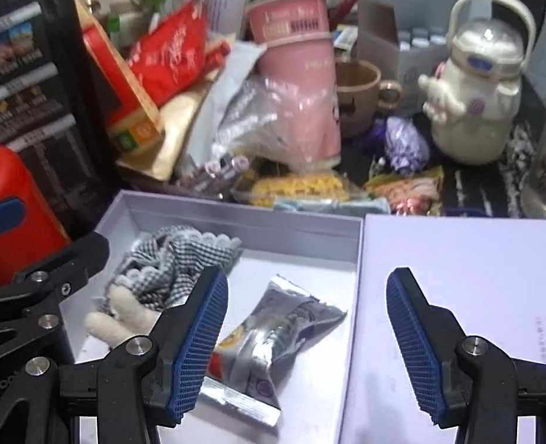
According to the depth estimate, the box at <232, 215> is 30.1 centimetres from the camera.
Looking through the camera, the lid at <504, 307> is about 19.4 centimetres away.
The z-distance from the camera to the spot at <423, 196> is 30.1 centimetres.
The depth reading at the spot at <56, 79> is 24.6 centimetres.
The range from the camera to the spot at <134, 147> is 30.2 centimetres.
